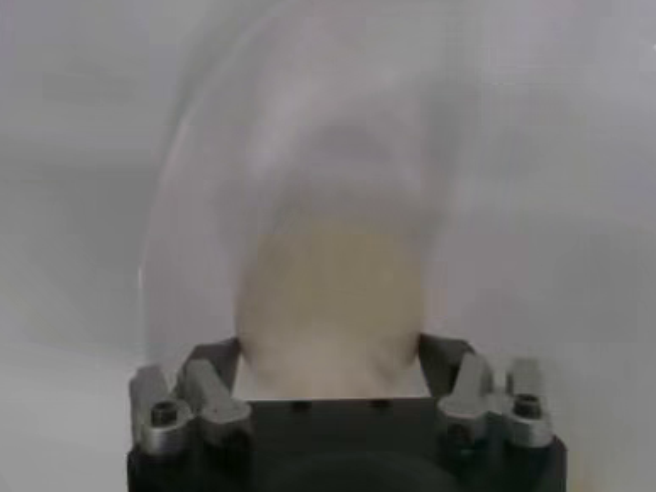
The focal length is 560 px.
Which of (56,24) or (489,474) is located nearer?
(489,474)

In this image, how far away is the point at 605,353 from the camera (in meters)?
0.249

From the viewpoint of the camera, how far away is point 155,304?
0.239 meters

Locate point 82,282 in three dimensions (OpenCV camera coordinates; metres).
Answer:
(-0.113, 0.017, 0.257)

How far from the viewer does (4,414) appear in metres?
0.257

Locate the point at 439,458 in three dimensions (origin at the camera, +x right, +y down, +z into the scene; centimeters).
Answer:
(2.8, 5.3, 14.3)

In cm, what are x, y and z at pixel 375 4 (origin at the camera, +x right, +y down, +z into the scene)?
(2.0, -10.4, 24.0)

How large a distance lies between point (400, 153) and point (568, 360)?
11.7cm

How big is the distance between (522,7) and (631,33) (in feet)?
0.158

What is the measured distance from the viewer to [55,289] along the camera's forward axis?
0.257m

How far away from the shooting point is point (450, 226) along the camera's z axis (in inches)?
9.86

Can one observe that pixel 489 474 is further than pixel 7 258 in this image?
No

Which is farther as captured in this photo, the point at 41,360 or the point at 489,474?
the point at 41,360

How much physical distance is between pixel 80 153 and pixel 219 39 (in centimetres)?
8.4

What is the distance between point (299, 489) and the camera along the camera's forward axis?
0.414 ft

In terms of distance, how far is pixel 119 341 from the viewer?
0.257 meters

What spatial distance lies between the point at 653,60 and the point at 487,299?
127mm

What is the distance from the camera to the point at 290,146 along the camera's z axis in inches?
9.67

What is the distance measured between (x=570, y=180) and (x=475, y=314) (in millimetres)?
73

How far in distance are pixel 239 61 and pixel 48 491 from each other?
0.212 meters

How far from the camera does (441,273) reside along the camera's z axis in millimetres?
251
